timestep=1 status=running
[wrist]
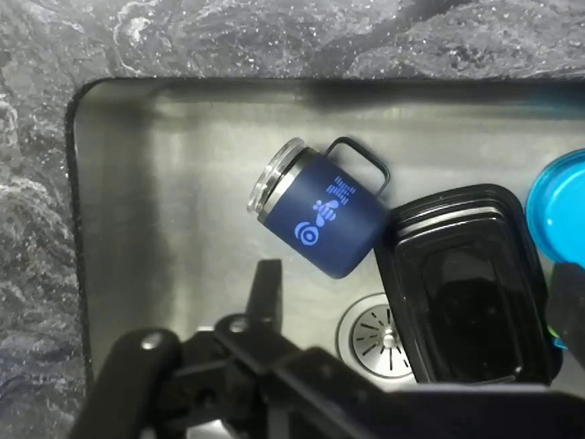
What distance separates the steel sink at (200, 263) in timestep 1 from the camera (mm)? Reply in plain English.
Somewhere near 566 mm.

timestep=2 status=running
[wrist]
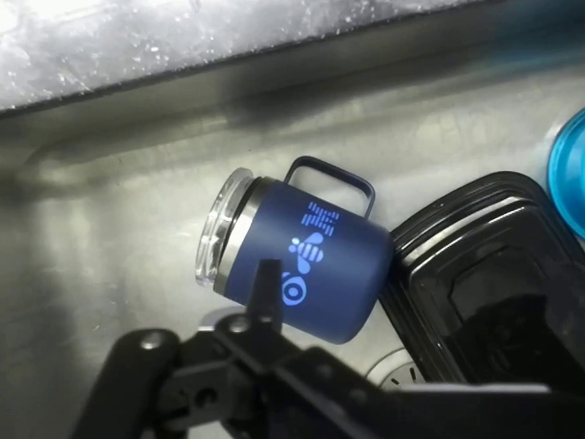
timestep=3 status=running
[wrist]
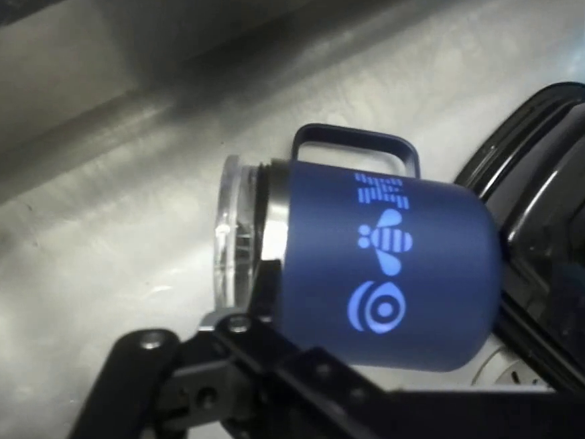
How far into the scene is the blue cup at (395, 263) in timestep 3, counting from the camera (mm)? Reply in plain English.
I'd estimate 187 mm.

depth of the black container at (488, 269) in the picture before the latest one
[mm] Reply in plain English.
Around 332 mm.

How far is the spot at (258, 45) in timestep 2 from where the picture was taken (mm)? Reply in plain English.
235 mm, roughly.

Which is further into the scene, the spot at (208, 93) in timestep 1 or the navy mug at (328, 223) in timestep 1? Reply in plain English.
Looks like the spot at (208, 93) in timestep 1.

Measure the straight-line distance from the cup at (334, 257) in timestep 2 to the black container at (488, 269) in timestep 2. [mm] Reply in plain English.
Approximately 113 mm.

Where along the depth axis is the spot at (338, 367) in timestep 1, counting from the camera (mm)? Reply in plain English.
93 mm from the camera.

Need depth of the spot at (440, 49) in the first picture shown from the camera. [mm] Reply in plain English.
Somewhere near 328 mm.

